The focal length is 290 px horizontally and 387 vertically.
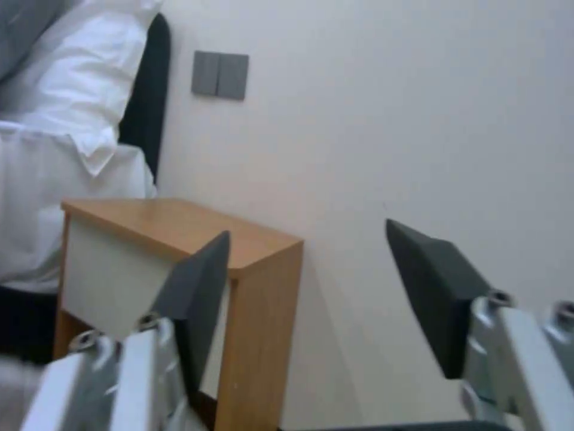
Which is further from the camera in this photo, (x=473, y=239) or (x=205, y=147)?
(x=205, y=147)

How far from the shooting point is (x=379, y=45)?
65.7 cm

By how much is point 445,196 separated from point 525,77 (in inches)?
8.66

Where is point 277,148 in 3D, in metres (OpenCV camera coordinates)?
(-0.026, -0.136, 0.757)

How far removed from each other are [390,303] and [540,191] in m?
0.332

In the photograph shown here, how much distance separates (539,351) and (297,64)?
736 millimetres

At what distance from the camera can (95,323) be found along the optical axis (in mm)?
538

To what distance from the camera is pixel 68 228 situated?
553mm

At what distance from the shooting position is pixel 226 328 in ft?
1.449

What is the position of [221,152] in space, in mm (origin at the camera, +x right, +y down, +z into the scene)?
(-184, -138, 818)

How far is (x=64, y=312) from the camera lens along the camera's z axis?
1.886 ft

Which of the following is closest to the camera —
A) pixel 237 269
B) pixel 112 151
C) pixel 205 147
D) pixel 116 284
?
pixel 237 269

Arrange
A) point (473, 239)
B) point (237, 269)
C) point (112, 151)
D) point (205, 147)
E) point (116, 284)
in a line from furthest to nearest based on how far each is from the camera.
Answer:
point (205, 147) → point (112, 151) → point (473, 239) → point (116, 284) → point (237, 269)

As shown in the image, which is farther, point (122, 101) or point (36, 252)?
point (122, 101)

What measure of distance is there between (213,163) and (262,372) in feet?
1.489

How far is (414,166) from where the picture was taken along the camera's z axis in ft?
2.092

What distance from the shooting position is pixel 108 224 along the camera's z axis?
1.615 feet

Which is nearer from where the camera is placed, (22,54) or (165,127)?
(22,54)

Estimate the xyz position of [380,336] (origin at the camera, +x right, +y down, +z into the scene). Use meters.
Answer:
(0.218, 0.207, 0.675)

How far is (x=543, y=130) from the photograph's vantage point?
21.62 inches

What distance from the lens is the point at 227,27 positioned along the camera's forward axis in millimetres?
797

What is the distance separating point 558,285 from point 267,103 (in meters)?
0.688

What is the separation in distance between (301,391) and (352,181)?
42.6cm
